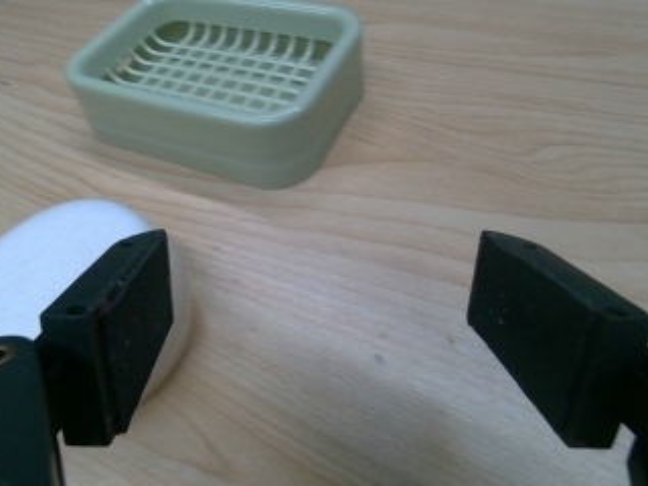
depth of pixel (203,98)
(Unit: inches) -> 7.5
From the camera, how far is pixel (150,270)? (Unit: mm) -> 82
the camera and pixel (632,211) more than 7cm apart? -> yes
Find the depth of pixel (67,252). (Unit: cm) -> 12.1
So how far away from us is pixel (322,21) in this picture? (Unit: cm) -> 19.6
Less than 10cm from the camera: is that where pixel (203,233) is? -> no
